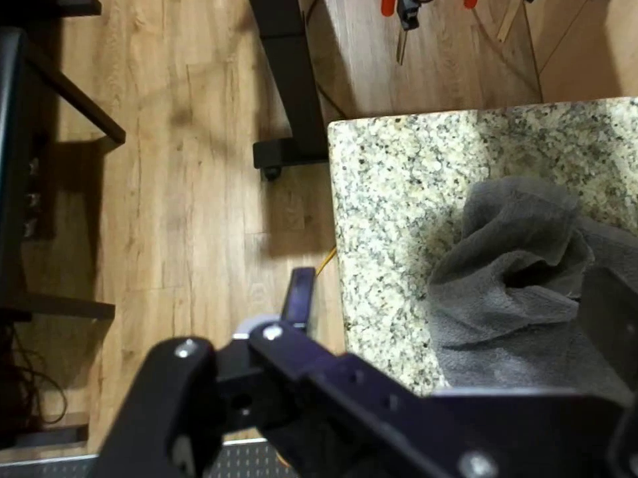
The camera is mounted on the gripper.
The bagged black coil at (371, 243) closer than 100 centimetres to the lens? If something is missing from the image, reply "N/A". N/A
Locate the grey towel and estimate the distance from the camera (cm). If something is missing from the image, reply "N/A". (498, 311), 44.5 centimetres
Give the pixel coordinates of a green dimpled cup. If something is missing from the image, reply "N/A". N/A
Estimate the distance from the camera to the speckled stone counter at (391, 199). Tell me briefly. If something is missing from the image, reply "N/A". It's roughly 55.3 centimetres from the lens.
